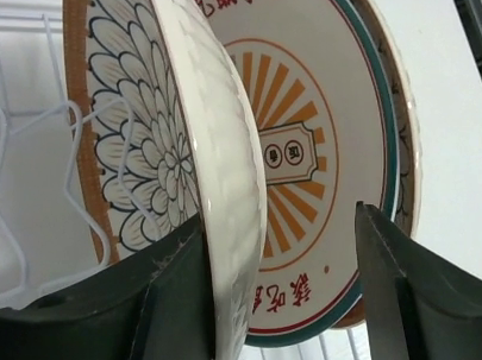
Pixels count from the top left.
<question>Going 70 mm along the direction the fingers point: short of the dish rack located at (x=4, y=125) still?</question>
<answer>Yes.</answer>
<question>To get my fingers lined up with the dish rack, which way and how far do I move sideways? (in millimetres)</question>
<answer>Left 174 mm.</answer>
